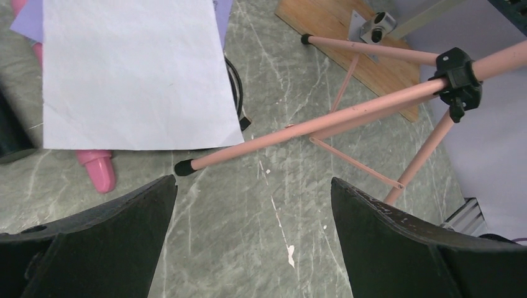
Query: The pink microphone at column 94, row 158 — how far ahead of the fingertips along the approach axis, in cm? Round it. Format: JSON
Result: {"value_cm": 9}
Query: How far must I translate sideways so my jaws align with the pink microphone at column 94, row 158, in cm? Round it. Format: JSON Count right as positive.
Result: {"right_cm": -17}
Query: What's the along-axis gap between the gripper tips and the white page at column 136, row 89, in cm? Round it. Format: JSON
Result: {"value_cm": 17}
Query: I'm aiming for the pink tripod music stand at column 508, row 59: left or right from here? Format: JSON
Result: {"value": "right"}
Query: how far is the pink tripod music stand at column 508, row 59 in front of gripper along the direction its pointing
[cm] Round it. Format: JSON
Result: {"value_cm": 13}
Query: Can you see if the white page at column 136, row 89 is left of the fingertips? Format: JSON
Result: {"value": true}
